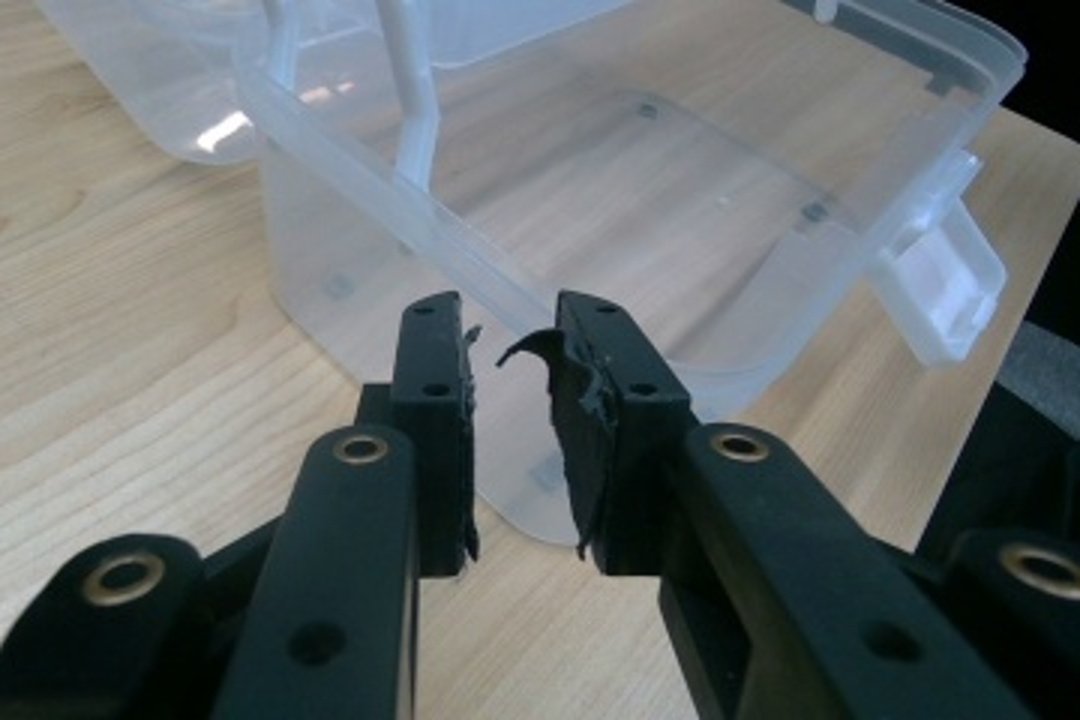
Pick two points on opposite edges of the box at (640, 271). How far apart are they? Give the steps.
Physical size ≈ 27.8 cm
Opposite edges: (274, 271), (1003, 271)
Size in pixels = 1003 - 274 = 729 px
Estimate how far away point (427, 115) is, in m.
0.17
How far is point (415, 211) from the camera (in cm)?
16.7
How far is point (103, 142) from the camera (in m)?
0.31
